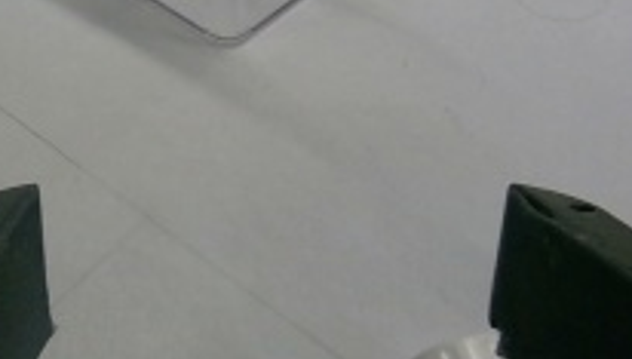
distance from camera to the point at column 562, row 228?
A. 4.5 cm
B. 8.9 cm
B. 8.9 cm
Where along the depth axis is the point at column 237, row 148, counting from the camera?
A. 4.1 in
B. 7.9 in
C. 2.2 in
B. 7.9 in
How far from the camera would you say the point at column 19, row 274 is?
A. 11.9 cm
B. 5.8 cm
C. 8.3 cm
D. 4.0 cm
C. 8.3 cm
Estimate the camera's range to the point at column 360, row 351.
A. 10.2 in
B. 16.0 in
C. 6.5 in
C. 6.5 in
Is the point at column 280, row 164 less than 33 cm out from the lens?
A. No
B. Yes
B. Yes
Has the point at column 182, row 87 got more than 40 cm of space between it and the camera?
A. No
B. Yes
A. No
